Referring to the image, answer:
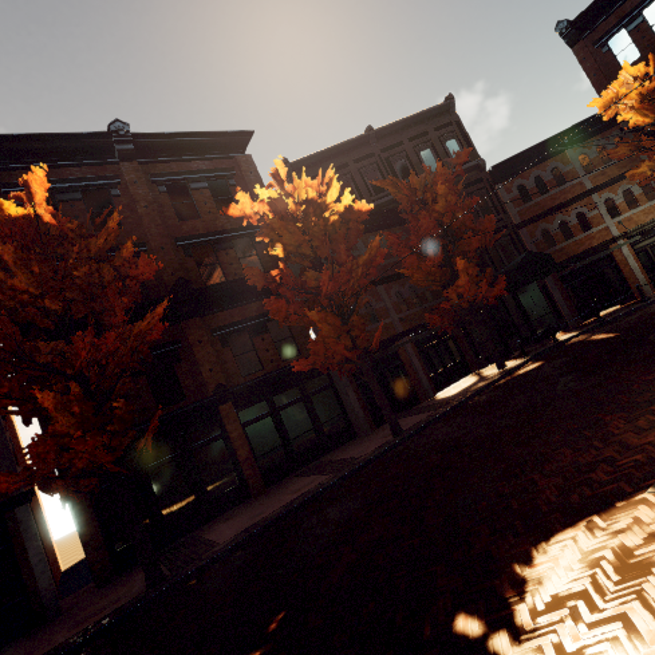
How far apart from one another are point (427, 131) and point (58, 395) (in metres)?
22.0

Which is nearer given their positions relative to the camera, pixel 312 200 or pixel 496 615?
pixel 496 615

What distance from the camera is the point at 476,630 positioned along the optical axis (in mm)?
4360

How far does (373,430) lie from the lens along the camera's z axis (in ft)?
59.9

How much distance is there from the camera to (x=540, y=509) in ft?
19.7

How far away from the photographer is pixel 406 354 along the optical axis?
66.8 ft

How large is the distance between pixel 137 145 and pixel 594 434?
61.3ft

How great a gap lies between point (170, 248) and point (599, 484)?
1593 cm

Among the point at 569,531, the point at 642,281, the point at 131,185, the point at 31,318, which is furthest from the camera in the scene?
the point at 642,281

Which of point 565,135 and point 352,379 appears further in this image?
point 565,135

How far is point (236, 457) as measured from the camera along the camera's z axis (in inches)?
629

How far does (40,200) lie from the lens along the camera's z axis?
9521mm

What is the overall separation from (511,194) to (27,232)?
71.9 ft

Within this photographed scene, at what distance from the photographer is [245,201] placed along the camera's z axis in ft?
44.4

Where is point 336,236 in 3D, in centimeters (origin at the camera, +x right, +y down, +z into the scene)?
(37, -319, 1473)

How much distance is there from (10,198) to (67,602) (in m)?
11.5

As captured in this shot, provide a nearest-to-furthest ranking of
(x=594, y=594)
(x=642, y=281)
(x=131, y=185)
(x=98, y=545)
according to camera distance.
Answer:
(x=594, y=594)
(x=98, y=545)
(x=131, y=185)
(x=642, y=281)

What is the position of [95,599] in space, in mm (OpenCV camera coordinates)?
(-6121, 7205, 12165)

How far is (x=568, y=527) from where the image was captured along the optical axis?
5.28 m

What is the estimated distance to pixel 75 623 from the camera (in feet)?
35.4

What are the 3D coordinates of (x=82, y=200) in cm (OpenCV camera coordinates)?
(-911, -480, 1633)

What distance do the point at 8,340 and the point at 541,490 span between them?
38.6 feet

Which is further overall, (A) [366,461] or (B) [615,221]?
(B) [615,221]
